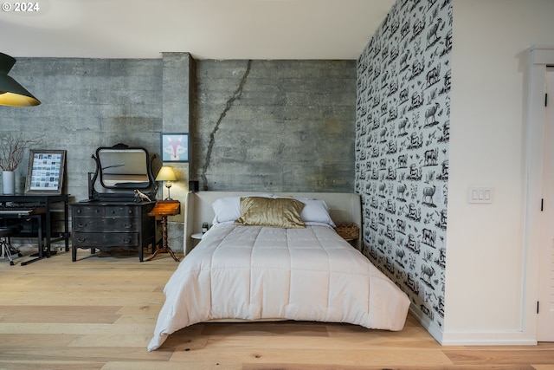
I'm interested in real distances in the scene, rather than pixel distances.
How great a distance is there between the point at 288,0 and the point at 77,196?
399 cm

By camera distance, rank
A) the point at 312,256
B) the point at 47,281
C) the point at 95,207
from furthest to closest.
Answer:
the point at 95,207 > the point at 47,281 > the point at 312,256

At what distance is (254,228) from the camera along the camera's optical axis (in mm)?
3129

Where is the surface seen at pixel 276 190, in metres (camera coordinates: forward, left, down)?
(4.22, 0.01, 0.08)

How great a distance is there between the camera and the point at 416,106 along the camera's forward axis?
7.80ft

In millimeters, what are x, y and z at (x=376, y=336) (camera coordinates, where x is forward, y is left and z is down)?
(2094, -725, 1108)

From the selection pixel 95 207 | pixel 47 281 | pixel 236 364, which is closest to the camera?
pixel 236 364

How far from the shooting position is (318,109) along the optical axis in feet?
13.7

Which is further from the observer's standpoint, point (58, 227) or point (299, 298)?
point (58, 227)

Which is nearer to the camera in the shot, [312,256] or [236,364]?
[236,364]

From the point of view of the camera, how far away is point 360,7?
9.53 feet

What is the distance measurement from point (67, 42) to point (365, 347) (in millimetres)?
4761

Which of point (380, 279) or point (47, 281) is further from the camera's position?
point (47, 281)

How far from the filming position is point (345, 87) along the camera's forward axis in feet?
13.6

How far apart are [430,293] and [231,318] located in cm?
150

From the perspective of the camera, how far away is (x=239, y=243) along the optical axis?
8.02 feet

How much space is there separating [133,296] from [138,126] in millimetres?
2569

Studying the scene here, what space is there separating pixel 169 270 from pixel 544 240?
357 cm

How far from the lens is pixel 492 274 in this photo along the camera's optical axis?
199cm

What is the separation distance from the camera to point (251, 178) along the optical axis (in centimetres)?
423

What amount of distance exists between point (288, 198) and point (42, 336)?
2.54m

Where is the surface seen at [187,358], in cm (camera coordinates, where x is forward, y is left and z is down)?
(183, 57, 111)

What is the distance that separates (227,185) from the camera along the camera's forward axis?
4238 millimetres
